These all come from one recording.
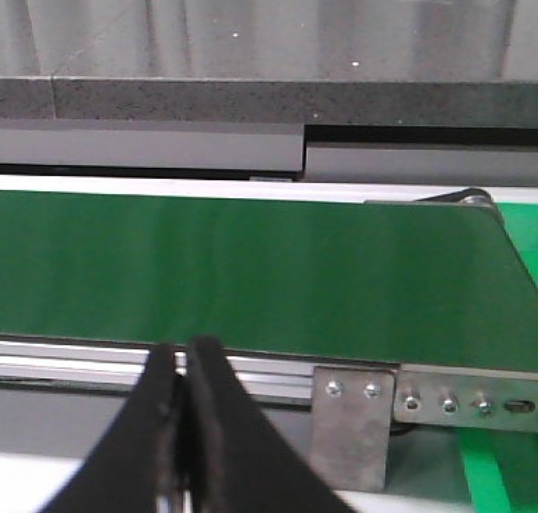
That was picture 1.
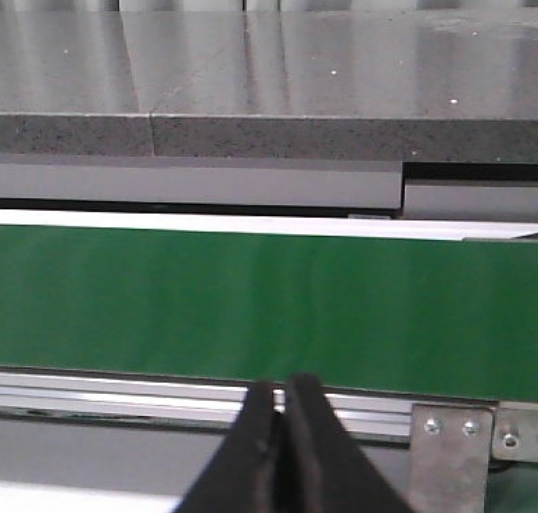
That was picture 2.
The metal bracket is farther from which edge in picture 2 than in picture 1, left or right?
left
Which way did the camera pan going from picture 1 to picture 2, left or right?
left
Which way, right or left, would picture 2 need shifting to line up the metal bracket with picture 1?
left
